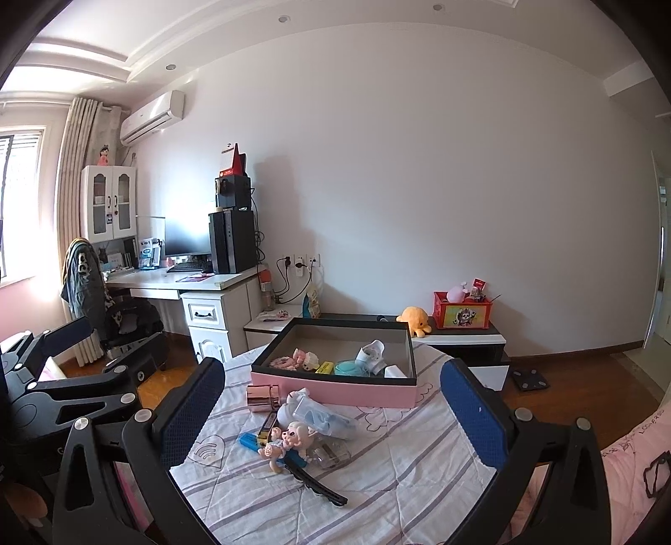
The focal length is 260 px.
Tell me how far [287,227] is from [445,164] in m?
1.075

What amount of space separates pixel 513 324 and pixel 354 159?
1.525 metres

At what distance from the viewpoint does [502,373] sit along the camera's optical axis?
3.769 ft

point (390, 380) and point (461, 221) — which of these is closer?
point (390, 380)

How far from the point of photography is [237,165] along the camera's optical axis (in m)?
1.360

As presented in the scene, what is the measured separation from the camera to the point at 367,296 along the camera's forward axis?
1.609 metres

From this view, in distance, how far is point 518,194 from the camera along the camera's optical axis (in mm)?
1253

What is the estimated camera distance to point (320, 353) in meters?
0.557

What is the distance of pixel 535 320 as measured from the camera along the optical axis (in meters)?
1.395

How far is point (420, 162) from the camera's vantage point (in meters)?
1.359

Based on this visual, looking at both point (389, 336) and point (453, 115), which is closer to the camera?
point (389, 336)

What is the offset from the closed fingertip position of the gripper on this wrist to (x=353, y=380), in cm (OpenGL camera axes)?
(3.3, -10.7, -24.9)

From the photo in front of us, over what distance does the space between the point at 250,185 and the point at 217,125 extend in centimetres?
63.5

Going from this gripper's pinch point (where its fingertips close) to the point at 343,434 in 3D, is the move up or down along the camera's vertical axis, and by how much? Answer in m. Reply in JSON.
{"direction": "down", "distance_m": 0.147}

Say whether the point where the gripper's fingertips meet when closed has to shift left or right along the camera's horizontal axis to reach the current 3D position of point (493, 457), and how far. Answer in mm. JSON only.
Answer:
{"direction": "right", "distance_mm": 51}

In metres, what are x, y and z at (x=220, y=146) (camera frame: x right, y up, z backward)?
(-0.819, 1.040, -1.584)

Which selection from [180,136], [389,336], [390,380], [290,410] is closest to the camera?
[290,410]

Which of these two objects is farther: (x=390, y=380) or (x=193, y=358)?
(x=193, y=358)

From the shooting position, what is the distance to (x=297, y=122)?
144.6 centimetres

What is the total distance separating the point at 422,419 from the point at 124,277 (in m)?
2.186

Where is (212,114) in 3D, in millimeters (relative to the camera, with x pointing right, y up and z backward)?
(-931, 1356, -1537)

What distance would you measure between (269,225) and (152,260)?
1209 mm

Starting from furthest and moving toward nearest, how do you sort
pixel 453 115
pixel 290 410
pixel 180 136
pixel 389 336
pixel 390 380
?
pixel 180 136 > pixel 453 115 > pixel 389 336 > pixel 390 380 > pixel 290 410

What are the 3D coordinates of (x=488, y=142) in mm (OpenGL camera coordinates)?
(1003, 919, -1225)

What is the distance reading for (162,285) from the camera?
4.250 feet

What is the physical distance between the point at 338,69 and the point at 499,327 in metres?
2.078

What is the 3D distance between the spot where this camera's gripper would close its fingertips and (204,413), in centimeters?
7.0
